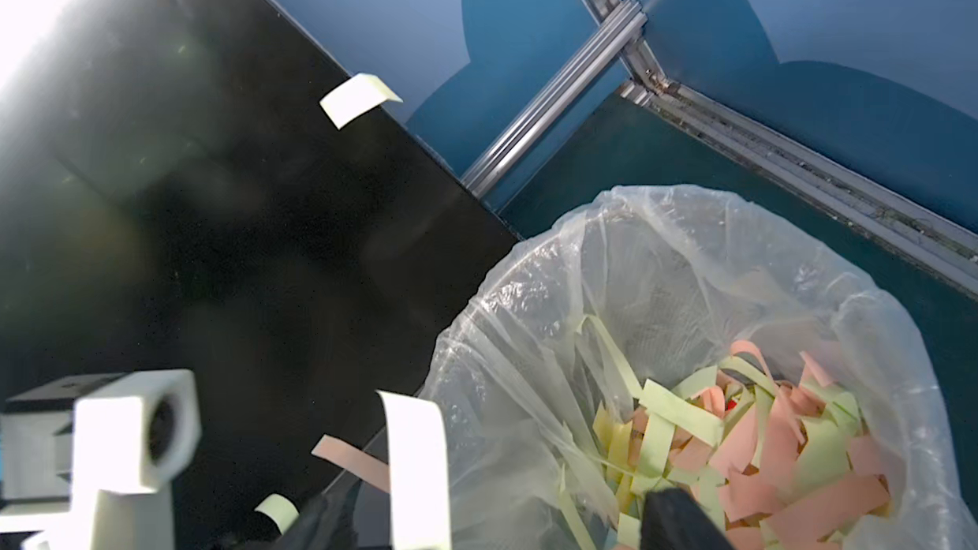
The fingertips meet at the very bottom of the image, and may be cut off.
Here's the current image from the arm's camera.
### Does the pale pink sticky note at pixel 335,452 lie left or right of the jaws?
left

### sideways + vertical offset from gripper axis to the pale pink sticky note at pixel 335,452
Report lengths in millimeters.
122 millimeters to the left and 249 millimeters down

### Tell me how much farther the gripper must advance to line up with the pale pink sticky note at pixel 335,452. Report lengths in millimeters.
240 millimeters

